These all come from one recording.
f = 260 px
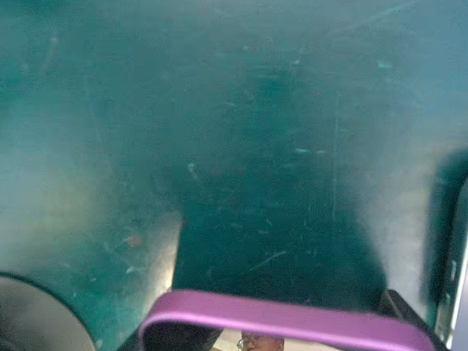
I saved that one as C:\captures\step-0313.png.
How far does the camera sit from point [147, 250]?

9.8 cm

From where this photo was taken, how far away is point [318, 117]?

7.6 cm

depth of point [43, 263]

10.6 cm

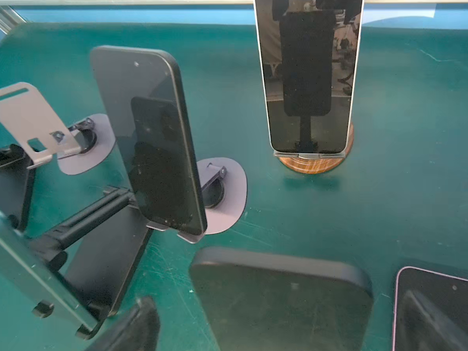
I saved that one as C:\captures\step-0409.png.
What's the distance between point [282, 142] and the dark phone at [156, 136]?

10.7 cm

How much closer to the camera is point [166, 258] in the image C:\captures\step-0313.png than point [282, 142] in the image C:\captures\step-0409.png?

14.0 cm

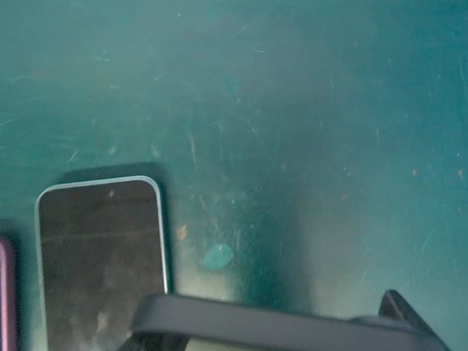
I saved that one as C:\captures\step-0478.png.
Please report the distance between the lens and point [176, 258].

18.5 cm

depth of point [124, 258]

18.2 cm

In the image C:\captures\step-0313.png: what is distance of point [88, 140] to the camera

8.9 cm

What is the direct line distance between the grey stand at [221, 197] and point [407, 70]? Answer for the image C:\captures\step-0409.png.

26.2 cm

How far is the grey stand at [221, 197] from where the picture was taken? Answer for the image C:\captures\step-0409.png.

29.5 cm

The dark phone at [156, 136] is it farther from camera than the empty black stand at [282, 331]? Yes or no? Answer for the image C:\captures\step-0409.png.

yes

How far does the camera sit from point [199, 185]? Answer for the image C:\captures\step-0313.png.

8.8 cm

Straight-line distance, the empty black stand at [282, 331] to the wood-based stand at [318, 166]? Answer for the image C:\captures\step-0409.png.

17.8 cm

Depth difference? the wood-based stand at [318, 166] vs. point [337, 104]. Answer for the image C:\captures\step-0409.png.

7.2 cm

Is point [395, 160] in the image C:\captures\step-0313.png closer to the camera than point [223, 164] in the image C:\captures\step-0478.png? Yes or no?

yes

